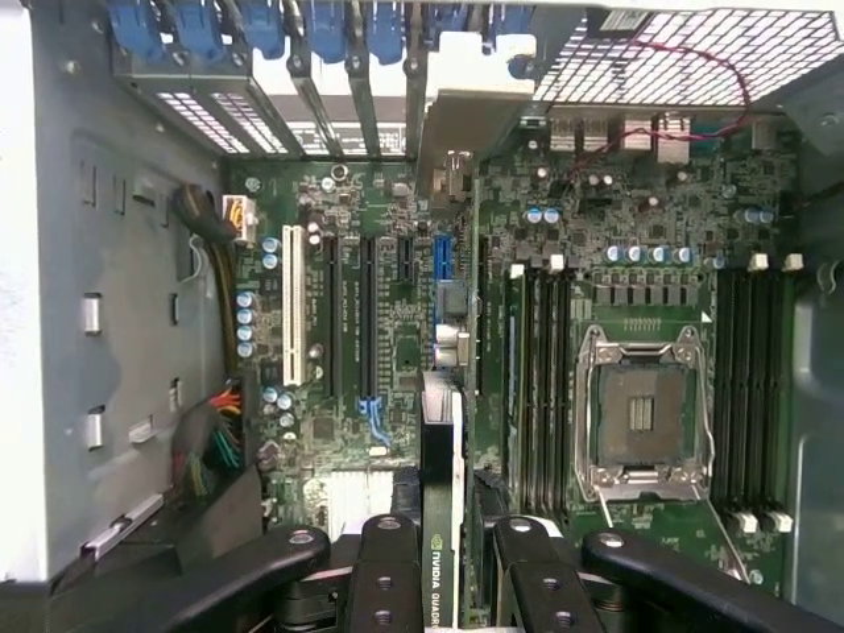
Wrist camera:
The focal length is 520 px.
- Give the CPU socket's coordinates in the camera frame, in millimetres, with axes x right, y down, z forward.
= (128, 66, 299)
